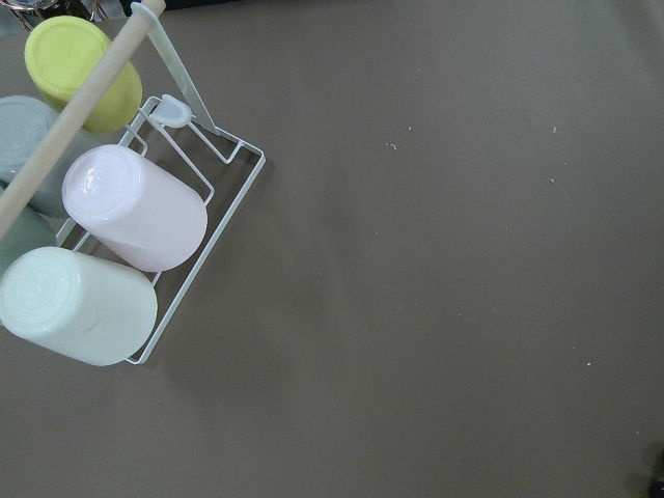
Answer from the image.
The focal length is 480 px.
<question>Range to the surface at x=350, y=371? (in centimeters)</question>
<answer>43.4 centimeters.</answer>
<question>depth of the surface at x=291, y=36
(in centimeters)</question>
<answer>51.0 centimeters.</answer>
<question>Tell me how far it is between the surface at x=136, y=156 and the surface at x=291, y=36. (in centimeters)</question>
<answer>27.0 centimeters.</answer>
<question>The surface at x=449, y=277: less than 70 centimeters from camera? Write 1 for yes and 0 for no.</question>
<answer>1</answer>
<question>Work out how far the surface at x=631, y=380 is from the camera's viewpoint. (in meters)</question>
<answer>0.434 meters.</answer>
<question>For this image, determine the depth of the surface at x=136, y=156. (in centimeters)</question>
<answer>31.3 centimeters.</answer>
